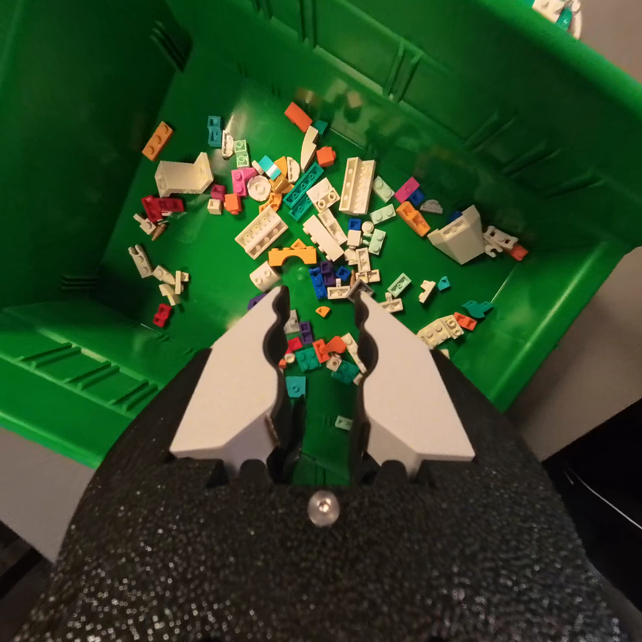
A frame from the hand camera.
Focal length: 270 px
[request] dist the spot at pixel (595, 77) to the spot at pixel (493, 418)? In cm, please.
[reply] roughly 11.1cm
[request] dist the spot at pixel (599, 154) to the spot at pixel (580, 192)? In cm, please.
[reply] roughly 2.4cm
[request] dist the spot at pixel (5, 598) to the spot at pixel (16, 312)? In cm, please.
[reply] roughly 195.8cm
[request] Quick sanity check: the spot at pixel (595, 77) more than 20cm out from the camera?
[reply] no
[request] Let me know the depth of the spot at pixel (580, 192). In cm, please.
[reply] roughly 12.5cm
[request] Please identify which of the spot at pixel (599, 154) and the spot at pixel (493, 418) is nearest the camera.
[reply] the spot at pixel (493, 418)
